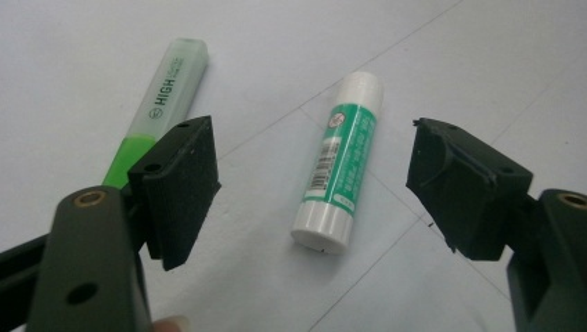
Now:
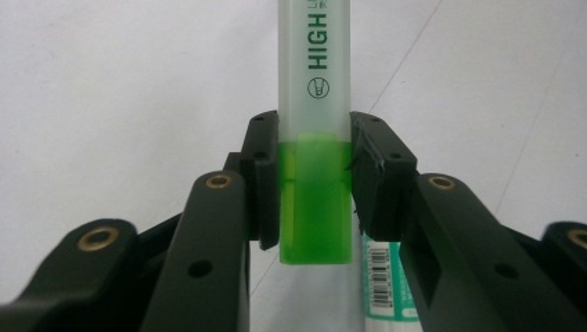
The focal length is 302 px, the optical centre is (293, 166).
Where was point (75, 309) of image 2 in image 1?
on the gripper
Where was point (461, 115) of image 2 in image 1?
[454, 85]
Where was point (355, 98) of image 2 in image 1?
[356, 50]
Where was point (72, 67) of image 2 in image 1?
out of view
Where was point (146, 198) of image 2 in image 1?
[144, 76]
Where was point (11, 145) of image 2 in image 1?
[58, 17]
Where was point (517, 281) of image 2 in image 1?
on the gripper
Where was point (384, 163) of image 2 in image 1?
on the gripper
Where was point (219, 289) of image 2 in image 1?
on the gripper
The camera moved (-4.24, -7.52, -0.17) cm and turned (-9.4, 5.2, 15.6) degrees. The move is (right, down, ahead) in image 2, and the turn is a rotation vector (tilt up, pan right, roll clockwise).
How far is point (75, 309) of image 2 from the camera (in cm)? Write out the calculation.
In image 1: it moves with the camera, so can't triangulate
Depth by eye ≈ 4.8 cm
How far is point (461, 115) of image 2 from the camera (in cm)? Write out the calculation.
In image 1: (454, 85)
Lens distortion: small
Without the rotation = (454, 85) rotated by (9.4, -5.2, -15.6) degrees = (396, -5)
Shift in y = -5 - 115 = -120 px
Pixels from centre = -5 - 166 = -171 px
Depth = (focal length * move down - pixels from centre * move ahead) / shift = (302 * (-7.52) - (-171) * (-0.17)) / (-120) = (-2271.04 - 29.07) / (-120) = -2300.11 / (-120) = 19.2 cm
